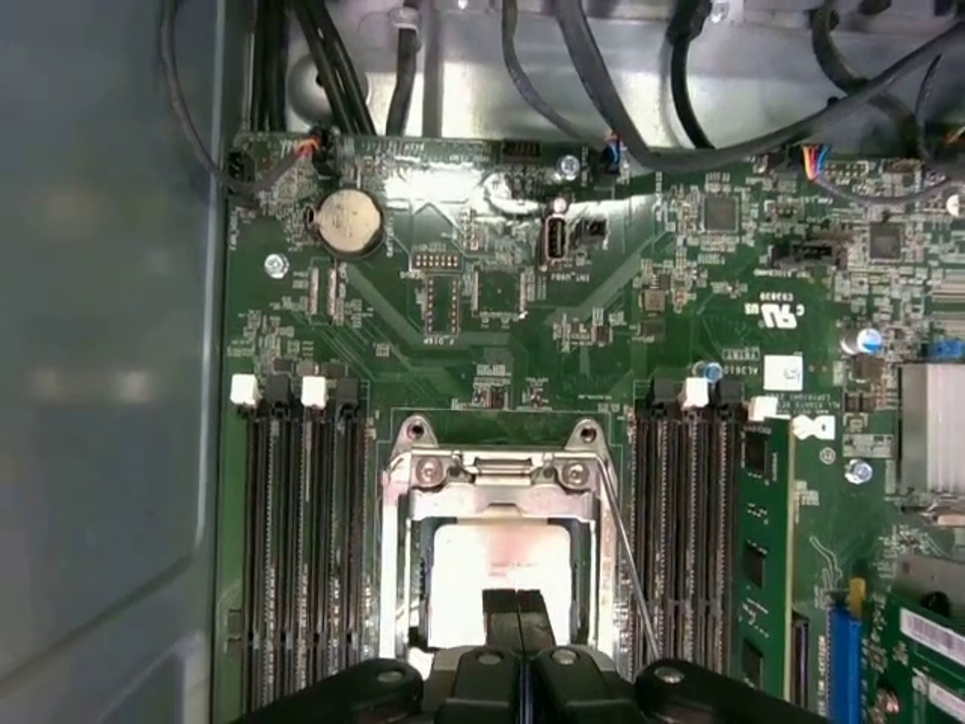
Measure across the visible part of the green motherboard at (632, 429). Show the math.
Actual size: about 22.4 cm
Edges: (222, 429), (899, 429)
Size in pixels = 899 - 222 = 677 px
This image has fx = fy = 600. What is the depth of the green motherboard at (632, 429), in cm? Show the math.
Depth = focal length * actual size / size in pixels = 600 * 22.4 / 677 = 19.9 cm
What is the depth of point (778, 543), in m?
0.170
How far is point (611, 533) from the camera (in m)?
0.193
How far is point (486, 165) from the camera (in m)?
0.197
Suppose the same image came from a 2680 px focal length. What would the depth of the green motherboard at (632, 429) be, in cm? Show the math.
Depth = focal length * actual size / size in pixels = 2680 * 22.4 / 677 = 88.7 cm
